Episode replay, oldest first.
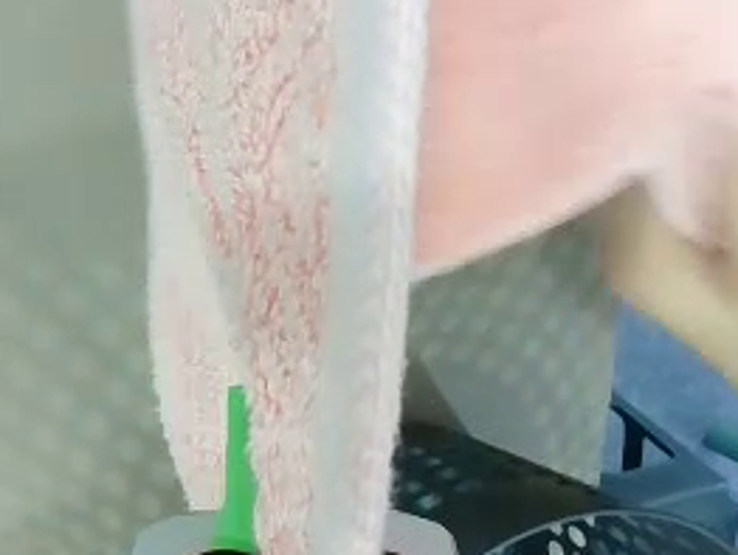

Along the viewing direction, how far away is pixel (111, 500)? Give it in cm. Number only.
53.0
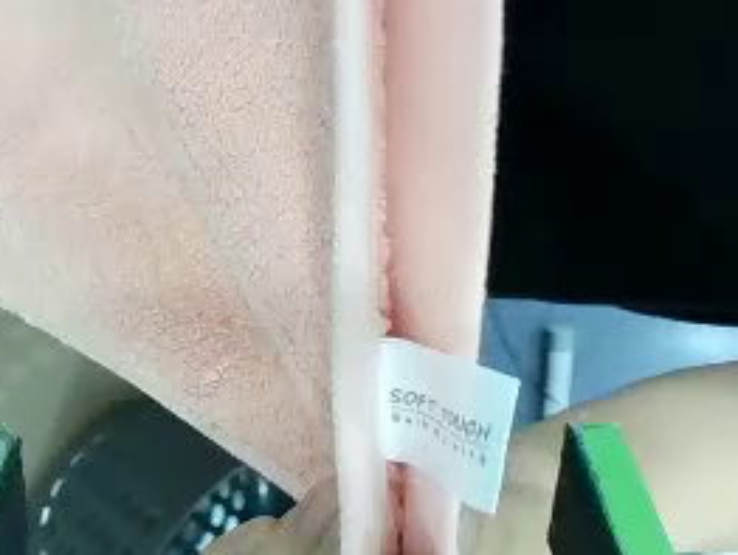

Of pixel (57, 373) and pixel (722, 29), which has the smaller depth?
pixel (722, 29)
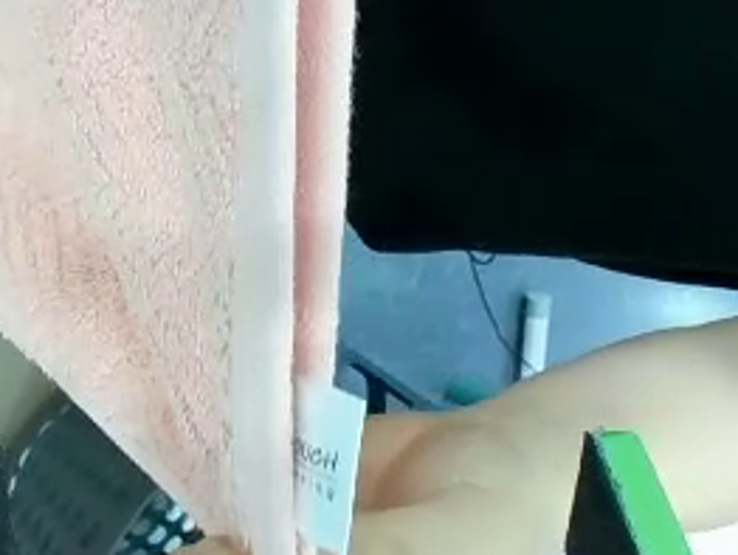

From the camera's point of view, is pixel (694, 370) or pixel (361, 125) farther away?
pixel (361, 125)
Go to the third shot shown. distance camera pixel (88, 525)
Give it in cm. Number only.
47.8
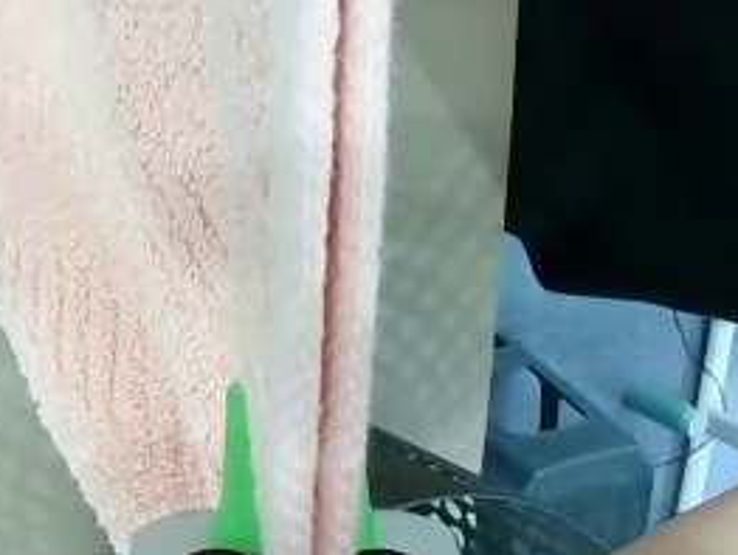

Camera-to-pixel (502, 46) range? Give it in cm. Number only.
62.0
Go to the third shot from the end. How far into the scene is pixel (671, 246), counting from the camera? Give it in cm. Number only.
56.3
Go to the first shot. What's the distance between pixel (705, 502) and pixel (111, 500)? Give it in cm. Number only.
107.5
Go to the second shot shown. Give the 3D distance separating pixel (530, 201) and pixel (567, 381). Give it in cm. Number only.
164.2
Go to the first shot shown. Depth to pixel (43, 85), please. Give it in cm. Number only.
47.1
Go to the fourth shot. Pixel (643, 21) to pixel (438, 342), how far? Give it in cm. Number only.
24.1
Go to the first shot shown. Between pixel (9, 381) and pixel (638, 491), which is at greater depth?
pixel (638, 491)
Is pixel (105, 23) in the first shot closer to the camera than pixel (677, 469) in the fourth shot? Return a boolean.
True
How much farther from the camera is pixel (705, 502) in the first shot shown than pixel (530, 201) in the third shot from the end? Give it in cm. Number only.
75.2
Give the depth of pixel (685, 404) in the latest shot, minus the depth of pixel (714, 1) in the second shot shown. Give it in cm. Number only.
150.5
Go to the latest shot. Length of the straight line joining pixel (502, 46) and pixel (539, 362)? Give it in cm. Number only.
115.6
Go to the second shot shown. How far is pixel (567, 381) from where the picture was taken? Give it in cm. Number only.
221.7
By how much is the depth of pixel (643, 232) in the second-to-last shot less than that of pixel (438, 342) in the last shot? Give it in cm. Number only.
9.2
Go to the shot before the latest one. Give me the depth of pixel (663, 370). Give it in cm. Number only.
45.0
